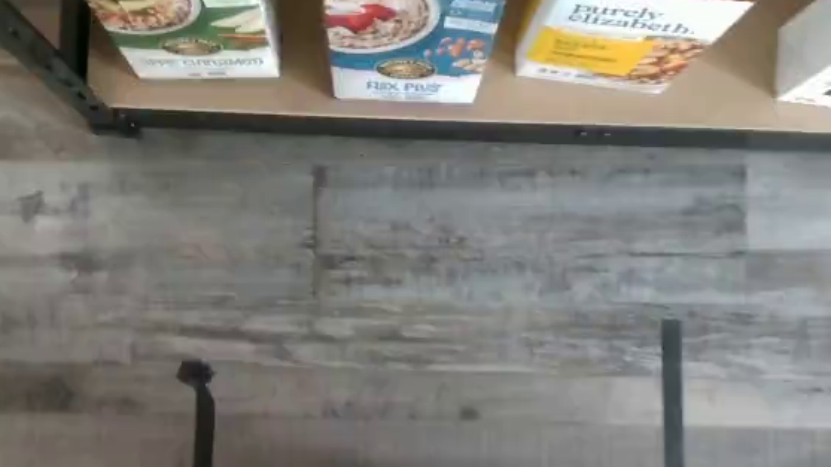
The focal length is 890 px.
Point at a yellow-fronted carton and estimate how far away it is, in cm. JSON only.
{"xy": [630, 29], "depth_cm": 67.0}
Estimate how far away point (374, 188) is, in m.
0.888
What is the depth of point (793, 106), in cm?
80.5
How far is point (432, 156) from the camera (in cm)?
88.8
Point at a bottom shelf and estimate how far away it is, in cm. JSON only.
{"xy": [323, 122], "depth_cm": 84.0}
